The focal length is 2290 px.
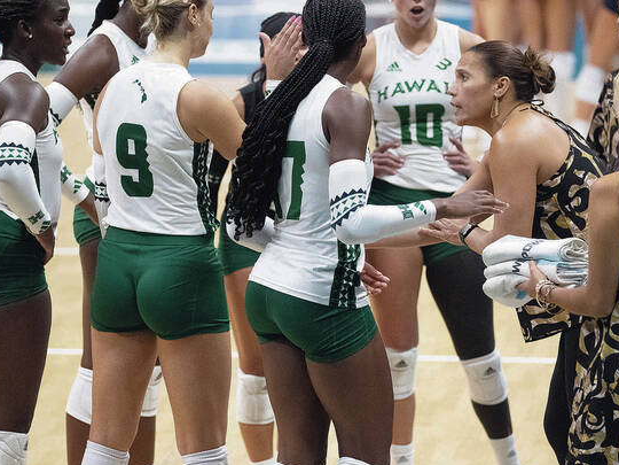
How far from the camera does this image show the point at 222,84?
25.9 meters

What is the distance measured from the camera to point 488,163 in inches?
266

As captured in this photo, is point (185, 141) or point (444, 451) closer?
point (185, 141)

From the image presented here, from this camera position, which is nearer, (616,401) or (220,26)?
(616,401)

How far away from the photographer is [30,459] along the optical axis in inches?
384

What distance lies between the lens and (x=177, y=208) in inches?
268

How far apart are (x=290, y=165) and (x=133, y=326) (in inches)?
33.5

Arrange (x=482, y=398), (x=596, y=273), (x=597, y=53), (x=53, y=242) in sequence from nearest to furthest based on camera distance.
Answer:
(x=596, y=273) < (x=53, y=242) < (x=482, y=398) < (x=597, y=53)

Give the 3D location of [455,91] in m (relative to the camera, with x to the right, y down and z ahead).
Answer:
(0.45, -0.43, 7.06)

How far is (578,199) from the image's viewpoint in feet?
21.7

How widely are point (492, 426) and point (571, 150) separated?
2540 millimetres

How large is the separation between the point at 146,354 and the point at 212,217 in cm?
47

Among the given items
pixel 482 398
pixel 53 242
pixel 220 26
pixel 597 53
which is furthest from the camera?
pixel 220 26

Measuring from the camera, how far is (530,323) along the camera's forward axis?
6827 mm

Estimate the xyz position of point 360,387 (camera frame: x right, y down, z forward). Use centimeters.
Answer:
(14, 43, 643)

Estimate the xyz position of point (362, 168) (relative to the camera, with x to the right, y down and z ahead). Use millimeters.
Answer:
(142, -171, 6096)

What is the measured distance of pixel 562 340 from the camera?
277 inches

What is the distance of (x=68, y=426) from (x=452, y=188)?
1894 mm

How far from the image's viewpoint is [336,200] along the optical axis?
6123mm

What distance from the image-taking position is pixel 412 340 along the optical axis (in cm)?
908

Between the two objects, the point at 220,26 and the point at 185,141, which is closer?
the point at 185,141

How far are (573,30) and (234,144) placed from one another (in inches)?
690

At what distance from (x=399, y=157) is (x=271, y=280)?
2.57 meters
